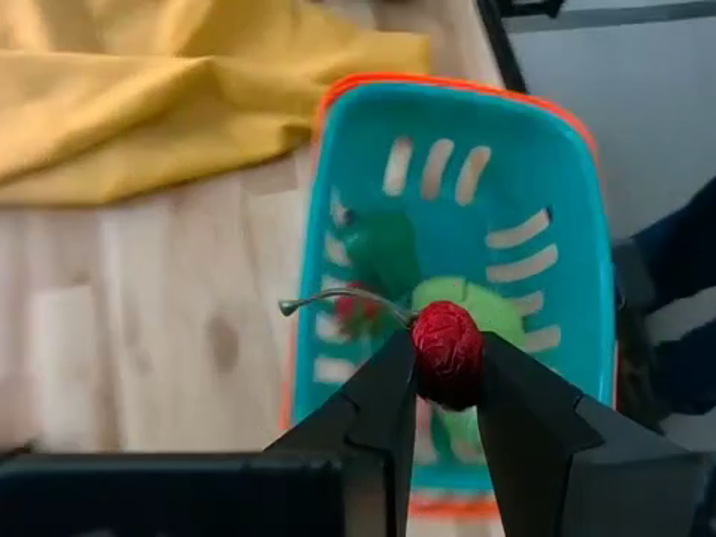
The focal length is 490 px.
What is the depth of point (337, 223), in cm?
32.6
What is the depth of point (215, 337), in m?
0.315
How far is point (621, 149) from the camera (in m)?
1.517
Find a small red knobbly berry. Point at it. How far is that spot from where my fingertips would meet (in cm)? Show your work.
Where the fingertips would meet: pixel (453, 357), depth ≈ 11.0 cm
Small red knobbly berry: pixel (446, 336), depth ≈ 9.9 cm
Forward = object depth - fingertip depth = 9.9 - 11.0 = -1.1 cm
Right of the fingertips ≈ -0.2 cm
Down from the fingertips ≈ -0.6 cm
Total distance = √(forward² + right² + down²) = √((-1.1)² + (-0.2)² + (-0.6)²) = 1.3 cm
